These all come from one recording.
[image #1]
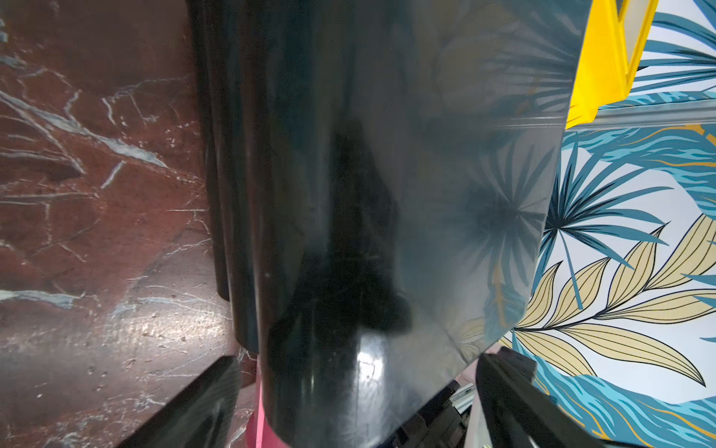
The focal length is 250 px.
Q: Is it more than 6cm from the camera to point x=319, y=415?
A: yep
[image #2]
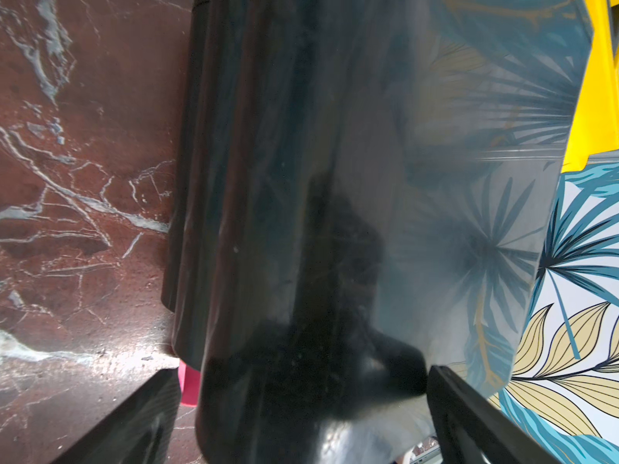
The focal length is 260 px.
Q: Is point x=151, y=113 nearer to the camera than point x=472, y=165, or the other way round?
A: Point x=472, y=165 is nearer.
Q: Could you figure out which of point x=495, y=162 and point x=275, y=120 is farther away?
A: Point x=495, y=162 is further.
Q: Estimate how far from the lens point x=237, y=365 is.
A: That's 7.3cm.
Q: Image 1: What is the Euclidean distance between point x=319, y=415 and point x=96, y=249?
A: Just about 19.4cm.
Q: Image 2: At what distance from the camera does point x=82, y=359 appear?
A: About 18.7cm.
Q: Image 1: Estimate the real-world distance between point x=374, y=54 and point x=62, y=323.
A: About 25.3cm, straight-line.
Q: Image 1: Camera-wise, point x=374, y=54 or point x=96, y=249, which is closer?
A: Should be point x=374, y=54.
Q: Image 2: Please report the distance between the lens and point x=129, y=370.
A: 20.6cm, roughly.
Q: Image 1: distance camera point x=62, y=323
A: About 17.0cm from the camera.
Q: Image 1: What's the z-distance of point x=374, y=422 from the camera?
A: I'd estimate 9.2cm.
